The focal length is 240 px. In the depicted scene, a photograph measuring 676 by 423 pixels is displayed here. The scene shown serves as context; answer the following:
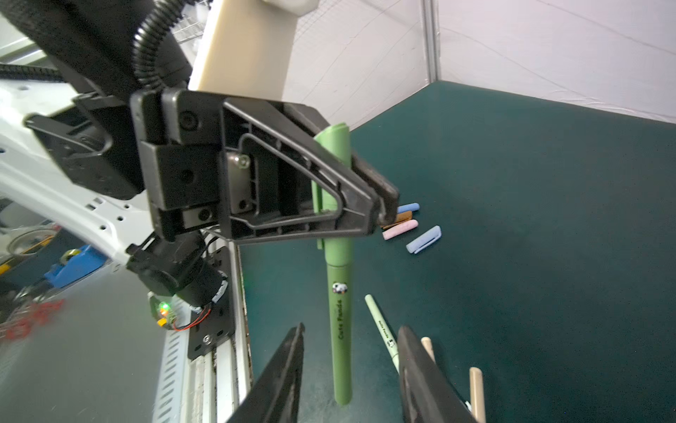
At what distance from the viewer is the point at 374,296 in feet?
1.086

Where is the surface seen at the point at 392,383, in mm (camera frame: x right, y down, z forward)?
(13, 50, 72)

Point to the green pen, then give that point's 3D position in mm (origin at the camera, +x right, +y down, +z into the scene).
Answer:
[338, 293], at (-5, 38, 108)

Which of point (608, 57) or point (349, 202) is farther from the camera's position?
point (608, 57)

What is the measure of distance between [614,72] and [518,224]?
0.334 meters

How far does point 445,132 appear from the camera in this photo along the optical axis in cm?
55.0

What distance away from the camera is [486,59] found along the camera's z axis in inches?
24.05

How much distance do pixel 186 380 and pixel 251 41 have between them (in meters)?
0.414

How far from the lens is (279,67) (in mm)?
126

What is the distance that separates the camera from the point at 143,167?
0.105 m

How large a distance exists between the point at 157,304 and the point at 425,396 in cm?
51.5

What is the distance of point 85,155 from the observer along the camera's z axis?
0.157 m

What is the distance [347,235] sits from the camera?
9.3cm

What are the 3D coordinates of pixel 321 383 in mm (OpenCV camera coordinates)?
(-34, 197, 278)

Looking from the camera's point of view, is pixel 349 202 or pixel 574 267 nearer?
pixel 349 202

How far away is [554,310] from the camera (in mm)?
257

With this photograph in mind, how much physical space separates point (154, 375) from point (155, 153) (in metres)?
0.422

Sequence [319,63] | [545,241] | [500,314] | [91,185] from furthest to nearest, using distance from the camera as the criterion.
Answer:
1. [319,63]
2. [545,241]
3. [500,314]
4. [91,185]
